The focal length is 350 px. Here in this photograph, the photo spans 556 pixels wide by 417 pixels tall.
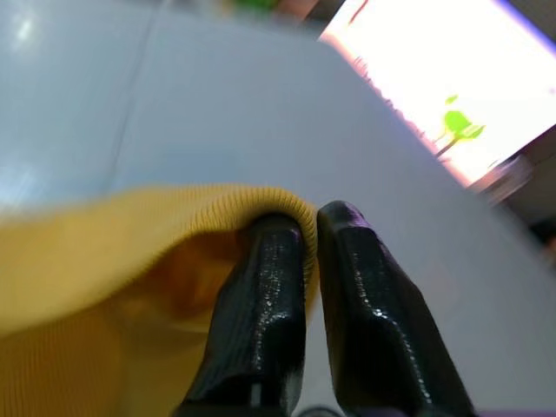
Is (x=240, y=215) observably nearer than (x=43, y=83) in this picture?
Yes

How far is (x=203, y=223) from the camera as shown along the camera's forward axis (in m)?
0.09

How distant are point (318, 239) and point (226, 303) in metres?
0.03

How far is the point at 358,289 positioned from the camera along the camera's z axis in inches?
2.49

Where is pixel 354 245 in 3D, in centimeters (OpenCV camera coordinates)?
(1.5, 0.8, 7.1)

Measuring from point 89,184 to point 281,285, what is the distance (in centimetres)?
15.9

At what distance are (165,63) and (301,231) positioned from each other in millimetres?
265

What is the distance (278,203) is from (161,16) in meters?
0.33

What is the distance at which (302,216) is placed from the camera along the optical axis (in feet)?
0.29

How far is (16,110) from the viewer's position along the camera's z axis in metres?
0.19

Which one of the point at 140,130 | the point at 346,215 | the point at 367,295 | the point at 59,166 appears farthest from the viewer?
the point at 140,130

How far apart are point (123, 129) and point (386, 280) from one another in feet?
0.69

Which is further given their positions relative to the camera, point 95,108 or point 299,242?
point 95,108

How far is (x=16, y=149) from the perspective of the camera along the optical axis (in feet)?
0.58

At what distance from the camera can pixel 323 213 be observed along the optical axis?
0.291 feet

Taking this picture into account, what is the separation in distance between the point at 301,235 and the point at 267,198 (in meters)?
0.01

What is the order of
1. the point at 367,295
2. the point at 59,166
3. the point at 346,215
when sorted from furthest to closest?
the point at 59,166 → the point at 346,215 → the point at 367,295

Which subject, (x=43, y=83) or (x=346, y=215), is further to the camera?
(x=43, y=83)

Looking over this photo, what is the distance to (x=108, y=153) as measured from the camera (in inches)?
8.11

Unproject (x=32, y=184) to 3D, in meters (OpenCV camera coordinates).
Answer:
(-0.117, -0.010, 0.167)

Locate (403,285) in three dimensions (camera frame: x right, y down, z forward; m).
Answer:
(0.023, 0.015, 0.064)

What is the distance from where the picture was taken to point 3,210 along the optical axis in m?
0.15

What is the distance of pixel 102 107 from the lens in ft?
0.74
